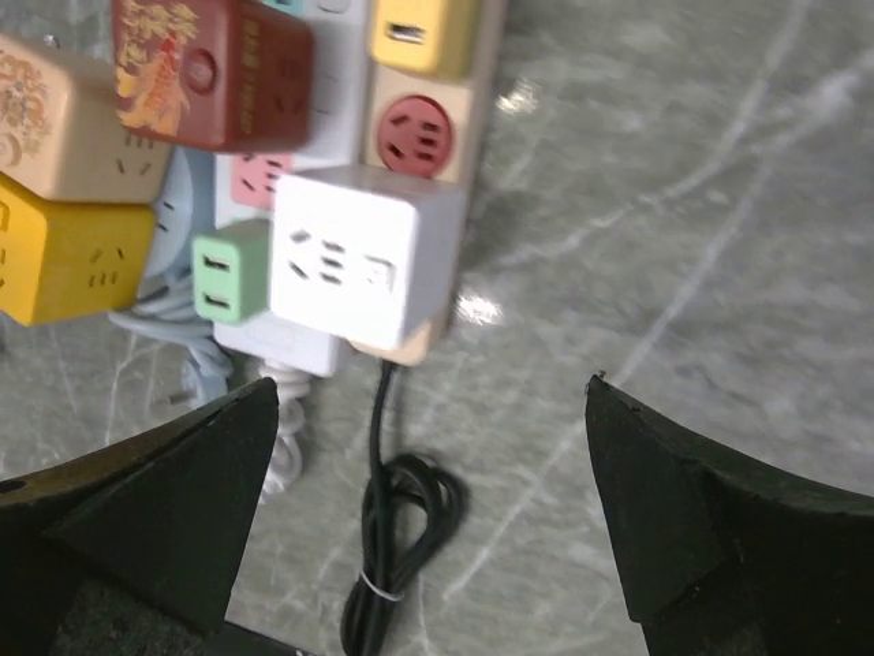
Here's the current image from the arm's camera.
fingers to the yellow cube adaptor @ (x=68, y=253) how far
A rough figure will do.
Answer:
21 centimetres.
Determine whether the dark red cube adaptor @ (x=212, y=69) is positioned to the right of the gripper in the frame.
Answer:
No.
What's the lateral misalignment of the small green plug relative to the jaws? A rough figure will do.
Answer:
Left: 9 centimetres.
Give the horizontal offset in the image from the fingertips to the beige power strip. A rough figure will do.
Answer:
Right: 2 centimetres.
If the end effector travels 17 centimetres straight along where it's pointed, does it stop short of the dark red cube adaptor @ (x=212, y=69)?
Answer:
No.
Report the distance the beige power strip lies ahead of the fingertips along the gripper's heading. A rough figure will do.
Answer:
15 centimetres.
